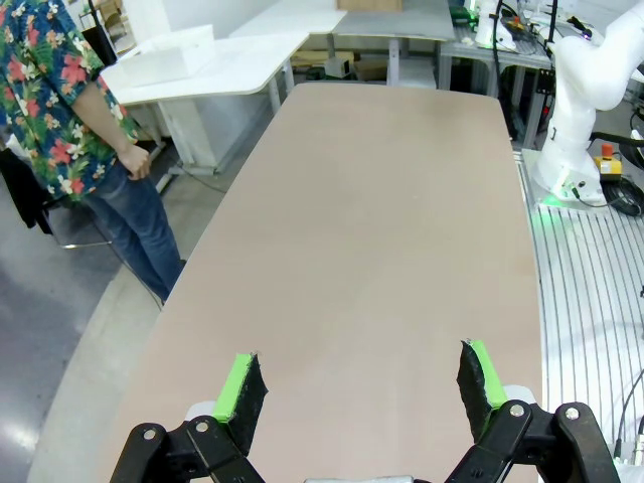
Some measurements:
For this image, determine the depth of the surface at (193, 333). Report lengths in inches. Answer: 21.2
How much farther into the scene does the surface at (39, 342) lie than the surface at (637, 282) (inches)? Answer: 37.2
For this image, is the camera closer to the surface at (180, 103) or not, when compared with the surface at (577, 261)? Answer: No
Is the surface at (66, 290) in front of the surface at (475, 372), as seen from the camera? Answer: No
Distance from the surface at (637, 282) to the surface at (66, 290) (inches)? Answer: 101.7
